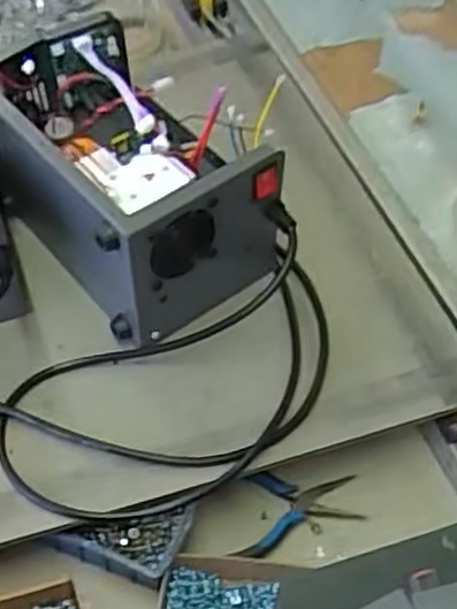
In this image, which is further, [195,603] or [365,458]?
[365,458]

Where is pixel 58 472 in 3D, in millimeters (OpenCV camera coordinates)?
(-151, 148, 699)

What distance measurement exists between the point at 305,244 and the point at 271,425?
10.51 inches

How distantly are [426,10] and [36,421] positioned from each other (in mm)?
781

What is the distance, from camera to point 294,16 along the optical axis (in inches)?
45.86

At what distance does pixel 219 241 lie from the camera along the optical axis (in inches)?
29.59

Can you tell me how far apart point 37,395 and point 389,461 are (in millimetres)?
340

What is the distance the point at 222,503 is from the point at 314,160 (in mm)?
438

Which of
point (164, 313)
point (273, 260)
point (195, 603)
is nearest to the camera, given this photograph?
point (195, 603)

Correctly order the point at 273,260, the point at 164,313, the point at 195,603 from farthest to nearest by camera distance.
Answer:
1. the point at 273,260
2. the point at 164,313
3. the point at 195,603

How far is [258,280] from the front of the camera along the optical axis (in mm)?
829

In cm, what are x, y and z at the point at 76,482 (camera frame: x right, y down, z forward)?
(-13.4, 15.7, 69.8)

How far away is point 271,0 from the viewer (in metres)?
1.183

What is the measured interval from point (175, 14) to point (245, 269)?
1.787 feet

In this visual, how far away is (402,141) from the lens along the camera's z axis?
102.5 centimetres

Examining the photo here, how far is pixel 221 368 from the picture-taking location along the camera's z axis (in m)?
0.762

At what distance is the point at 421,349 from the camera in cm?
80.3

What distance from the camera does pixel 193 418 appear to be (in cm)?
73.8

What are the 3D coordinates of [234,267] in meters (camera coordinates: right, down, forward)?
(0.004, -0.032, 0.805)

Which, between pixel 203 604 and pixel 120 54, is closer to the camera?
pixel 203 604

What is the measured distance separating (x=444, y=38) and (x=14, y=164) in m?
0.580

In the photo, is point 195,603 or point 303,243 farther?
point 303,243

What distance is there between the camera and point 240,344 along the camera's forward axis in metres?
0.772
